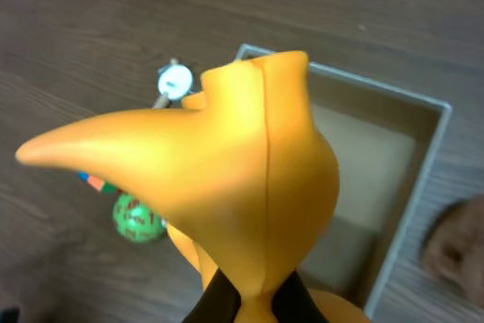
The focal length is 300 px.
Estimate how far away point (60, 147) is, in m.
0.073
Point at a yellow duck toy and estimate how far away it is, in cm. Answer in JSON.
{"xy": [234, 152], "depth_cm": 6.4}
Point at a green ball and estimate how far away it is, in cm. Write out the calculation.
Pixel: (137, 222)
Edges: (115, 206), (156, 237)
Apparent span = sqrt((156 - 115)^2 + (237 - 206)^2) = 51 px
True span: about 5.9 cm
Depth = focal length * true span / apparent span = 300 * 5.9 / 51 = 34.7 cm
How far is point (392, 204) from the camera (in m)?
0.319
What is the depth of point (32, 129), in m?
0.483
